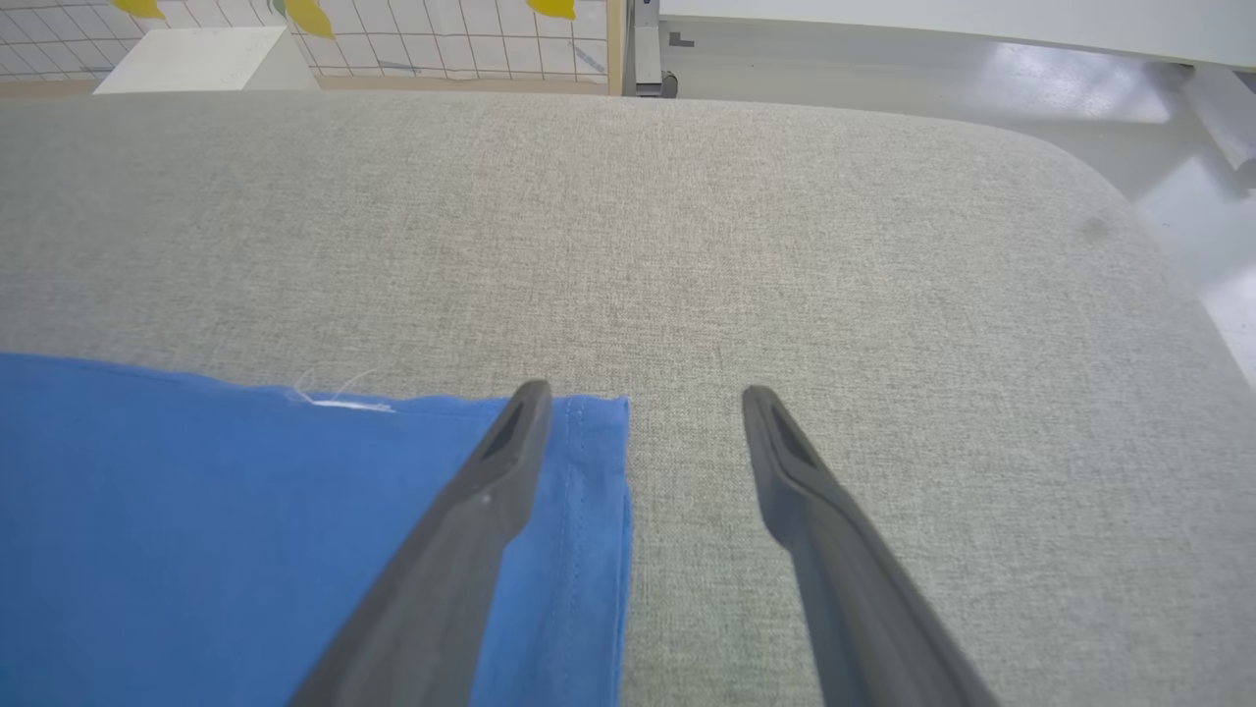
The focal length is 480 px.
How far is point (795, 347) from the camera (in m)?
0.179
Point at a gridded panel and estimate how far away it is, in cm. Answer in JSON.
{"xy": [443, 34], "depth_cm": 67.7}
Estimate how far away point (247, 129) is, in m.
0.238
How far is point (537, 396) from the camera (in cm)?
9.8
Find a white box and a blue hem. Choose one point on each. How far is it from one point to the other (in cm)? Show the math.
White box: at (195, 59), depth ≈ 63.1 cm
Blue hem: at (580, 511), depth ≈ 14.2 cm
Difference across the image ≈ 73.4 cm
Depth difference = 63.1 − 14.2 = 48.9 cm
Distance = √(difference across the image² + depth difference²) = √(73.4² + 48.9²) = 88.2 cm
